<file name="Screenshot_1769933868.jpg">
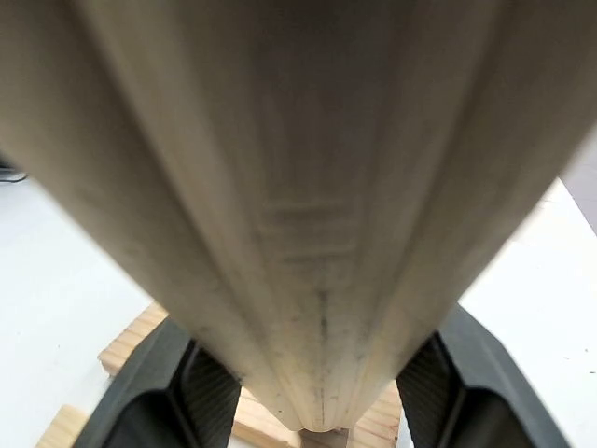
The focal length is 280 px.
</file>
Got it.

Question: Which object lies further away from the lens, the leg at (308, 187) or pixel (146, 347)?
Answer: pixel (146, 347)

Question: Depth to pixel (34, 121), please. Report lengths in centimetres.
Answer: 2.9

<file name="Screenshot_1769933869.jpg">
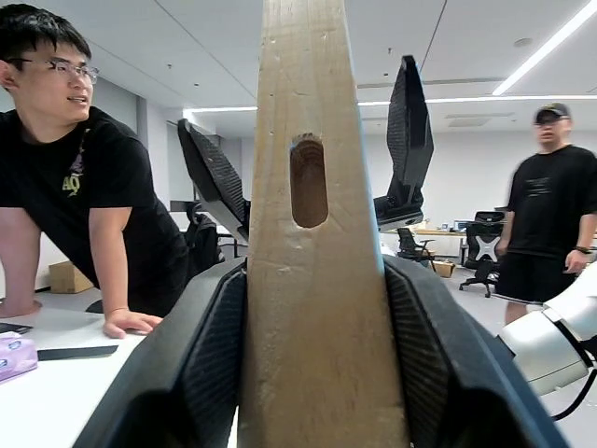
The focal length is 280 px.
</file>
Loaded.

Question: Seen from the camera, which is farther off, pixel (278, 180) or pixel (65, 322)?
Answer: pixel (65, 322)

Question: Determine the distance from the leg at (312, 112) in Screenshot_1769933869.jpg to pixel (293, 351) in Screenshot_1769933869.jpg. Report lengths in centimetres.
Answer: 7.6

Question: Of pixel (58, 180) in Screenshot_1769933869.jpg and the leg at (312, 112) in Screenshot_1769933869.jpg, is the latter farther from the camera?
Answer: no

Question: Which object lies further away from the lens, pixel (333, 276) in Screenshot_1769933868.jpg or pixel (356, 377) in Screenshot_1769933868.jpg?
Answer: pixel (356, 377) in Screenshot_1769933868.jpg

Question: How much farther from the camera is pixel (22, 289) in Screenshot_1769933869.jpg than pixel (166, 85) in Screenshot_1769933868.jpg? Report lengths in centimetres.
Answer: 80.2

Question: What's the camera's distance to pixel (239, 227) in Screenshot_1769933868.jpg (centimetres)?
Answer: 3.6

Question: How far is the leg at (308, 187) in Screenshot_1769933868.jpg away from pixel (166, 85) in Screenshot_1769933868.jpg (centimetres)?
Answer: 1.7

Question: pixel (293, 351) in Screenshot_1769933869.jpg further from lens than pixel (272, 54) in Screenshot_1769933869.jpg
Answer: no

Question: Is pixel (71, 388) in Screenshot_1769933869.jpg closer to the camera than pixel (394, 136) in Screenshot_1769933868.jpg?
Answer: no

